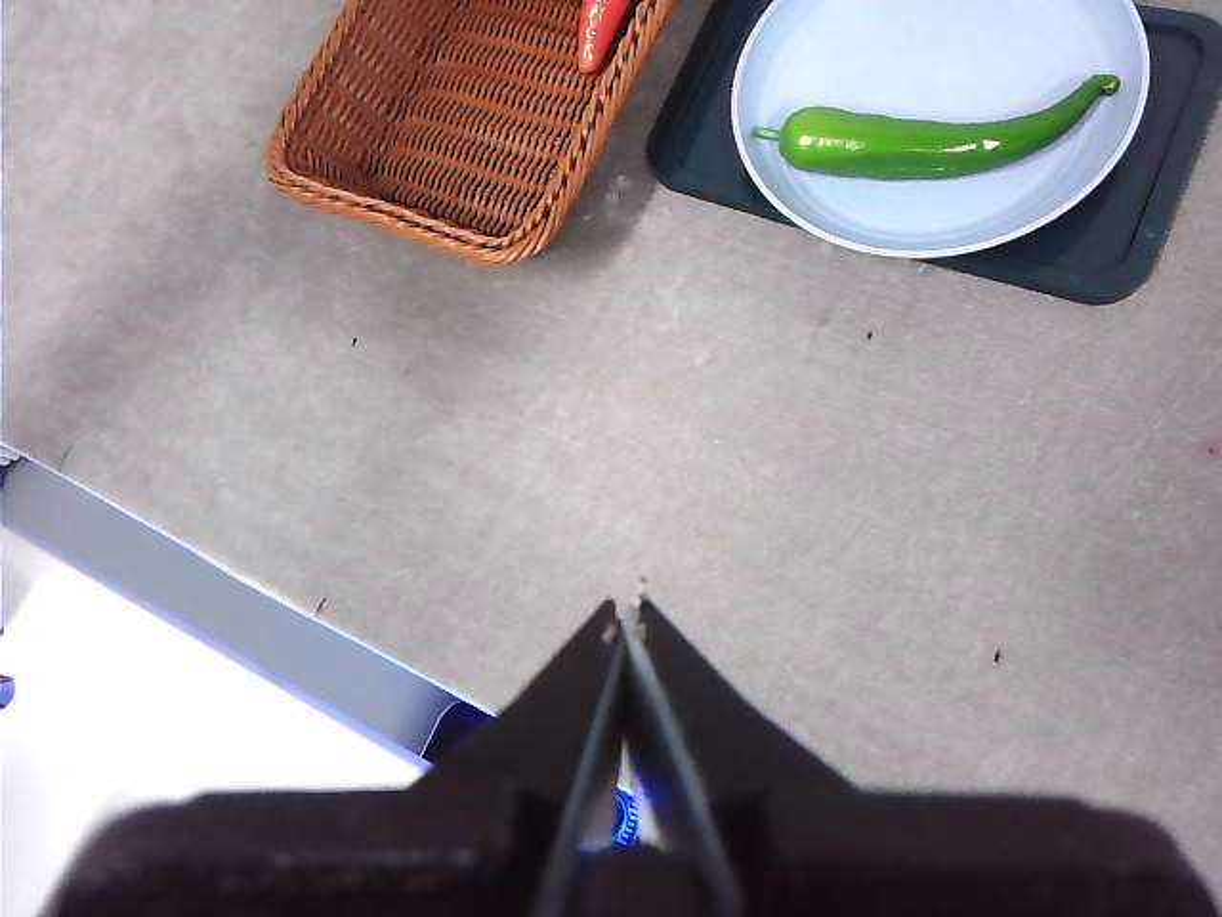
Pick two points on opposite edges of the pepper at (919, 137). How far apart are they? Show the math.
True size ≈ 14.3 cm
Opposite edges: (782, 153), (1080, 120)
Size in pixels = √((1080 - 782)² + (153 - 120)²) = 300 px
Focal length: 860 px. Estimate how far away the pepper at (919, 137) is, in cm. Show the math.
Depth = focal length · true size / size in pixels = 860 · 14.3 / 300 = 41.0 cm
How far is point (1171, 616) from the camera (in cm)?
37.1
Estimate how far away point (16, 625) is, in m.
0.541
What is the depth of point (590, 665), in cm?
10.5
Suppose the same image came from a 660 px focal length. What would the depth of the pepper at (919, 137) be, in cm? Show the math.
Depth = focal length · true size / size in pixels = 660 · 14.3 / 300 = 31.5 cm
